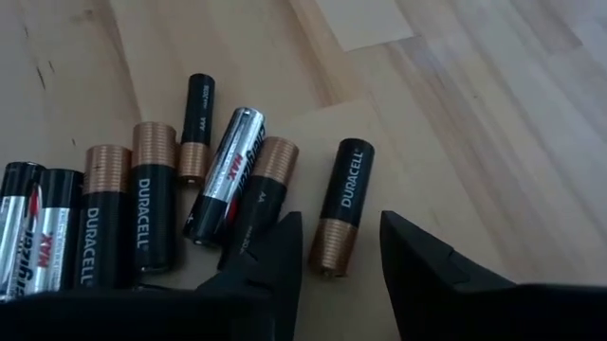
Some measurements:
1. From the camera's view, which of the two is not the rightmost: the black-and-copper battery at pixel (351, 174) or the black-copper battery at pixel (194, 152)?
the black-copper battery
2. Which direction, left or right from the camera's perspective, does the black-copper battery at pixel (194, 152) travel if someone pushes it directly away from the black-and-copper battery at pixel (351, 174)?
left
